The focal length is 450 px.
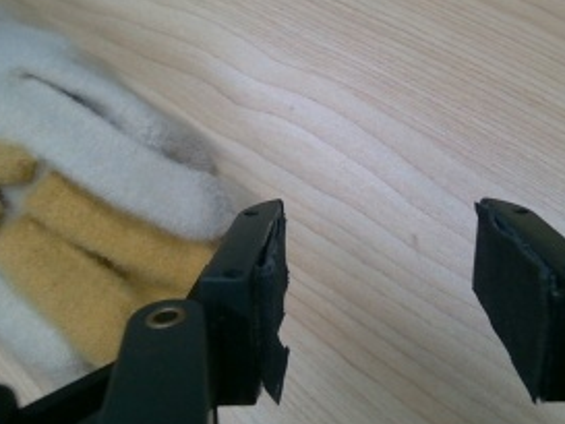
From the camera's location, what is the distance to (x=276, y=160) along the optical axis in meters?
0.182

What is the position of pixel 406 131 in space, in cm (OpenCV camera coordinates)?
(5.0, -3.3, 17.7)

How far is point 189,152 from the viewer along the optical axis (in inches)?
7.01

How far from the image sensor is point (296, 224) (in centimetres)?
17.0

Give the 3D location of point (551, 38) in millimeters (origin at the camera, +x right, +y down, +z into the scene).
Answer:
(118, -77, 182)

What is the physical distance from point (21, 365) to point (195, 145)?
0.097 metres

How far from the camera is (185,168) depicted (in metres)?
0.168

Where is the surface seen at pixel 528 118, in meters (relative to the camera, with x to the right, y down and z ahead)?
(0.100, -0.038, 0.170)

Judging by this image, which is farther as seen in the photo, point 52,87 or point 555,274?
point 52,87

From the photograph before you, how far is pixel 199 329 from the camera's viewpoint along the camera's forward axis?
70mm

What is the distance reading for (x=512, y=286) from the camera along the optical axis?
7.9cm

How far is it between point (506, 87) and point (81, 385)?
180 mm

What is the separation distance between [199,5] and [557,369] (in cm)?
21.6

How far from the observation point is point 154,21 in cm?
22.2

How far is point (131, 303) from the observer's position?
0.507ft

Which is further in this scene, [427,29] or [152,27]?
[152,27]

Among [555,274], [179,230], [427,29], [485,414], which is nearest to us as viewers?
[555,274]

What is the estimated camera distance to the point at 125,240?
16.1 cm

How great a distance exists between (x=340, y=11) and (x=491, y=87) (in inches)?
3.10

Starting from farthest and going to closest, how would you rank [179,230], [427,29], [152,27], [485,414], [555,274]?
[152,27] → [427,29] → [179,230] → [485,414] → [555,274]

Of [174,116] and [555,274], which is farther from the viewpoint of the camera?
[174,116]

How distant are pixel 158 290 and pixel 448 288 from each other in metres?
0.099

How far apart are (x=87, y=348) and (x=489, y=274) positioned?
12.4cm
